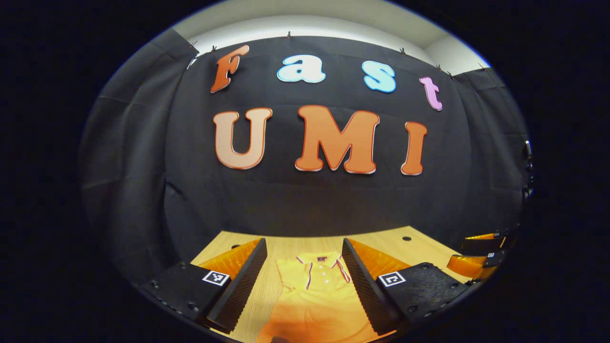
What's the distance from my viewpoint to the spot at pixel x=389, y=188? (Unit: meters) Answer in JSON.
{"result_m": 0.673}
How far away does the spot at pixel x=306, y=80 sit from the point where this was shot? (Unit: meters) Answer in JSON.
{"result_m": 0.636}
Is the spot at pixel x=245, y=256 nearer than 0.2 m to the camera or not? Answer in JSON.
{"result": true}
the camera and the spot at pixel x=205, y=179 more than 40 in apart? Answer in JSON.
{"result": false}
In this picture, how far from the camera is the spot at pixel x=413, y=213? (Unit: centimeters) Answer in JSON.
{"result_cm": 71.1}
